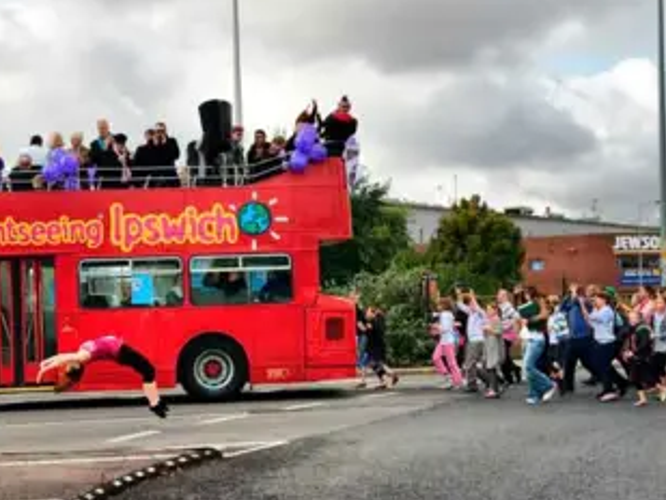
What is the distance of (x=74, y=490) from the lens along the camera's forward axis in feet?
29.3

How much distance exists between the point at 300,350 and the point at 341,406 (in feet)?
5.11

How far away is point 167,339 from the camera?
62.4 feet

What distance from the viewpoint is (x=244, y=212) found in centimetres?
1921

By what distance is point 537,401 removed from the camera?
1752cm

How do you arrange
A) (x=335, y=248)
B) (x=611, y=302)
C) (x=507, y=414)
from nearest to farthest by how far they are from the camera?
1. (x=507, y=414)
2. (x=611, y=302)
3. (x=335, y=248)

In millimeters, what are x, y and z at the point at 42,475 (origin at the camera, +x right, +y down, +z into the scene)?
(-2416, 1873, 9775)

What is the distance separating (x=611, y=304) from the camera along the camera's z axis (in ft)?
59.4

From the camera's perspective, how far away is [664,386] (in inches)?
689

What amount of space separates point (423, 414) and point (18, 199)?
7.71m

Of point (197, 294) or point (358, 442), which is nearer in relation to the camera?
point (358, 442)

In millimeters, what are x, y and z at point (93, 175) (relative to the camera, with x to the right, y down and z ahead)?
(-3914, -1216, 19283)

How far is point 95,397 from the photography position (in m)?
21.8

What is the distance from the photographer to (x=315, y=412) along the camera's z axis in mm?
16654

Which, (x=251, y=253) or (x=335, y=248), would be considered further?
(x=335, y=248)

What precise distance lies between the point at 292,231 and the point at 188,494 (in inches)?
414

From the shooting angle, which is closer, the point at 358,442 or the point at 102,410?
the point at 358,442

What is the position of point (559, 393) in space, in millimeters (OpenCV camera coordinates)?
(3747, 2373, 19190)

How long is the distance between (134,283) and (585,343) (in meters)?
7.31

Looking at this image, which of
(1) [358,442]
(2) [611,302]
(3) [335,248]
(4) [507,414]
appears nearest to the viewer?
(1) [358,442]

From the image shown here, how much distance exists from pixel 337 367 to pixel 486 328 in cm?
266

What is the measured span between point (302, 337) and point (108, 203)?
3.81 meters

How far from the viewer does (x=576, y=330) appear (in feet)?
60.3
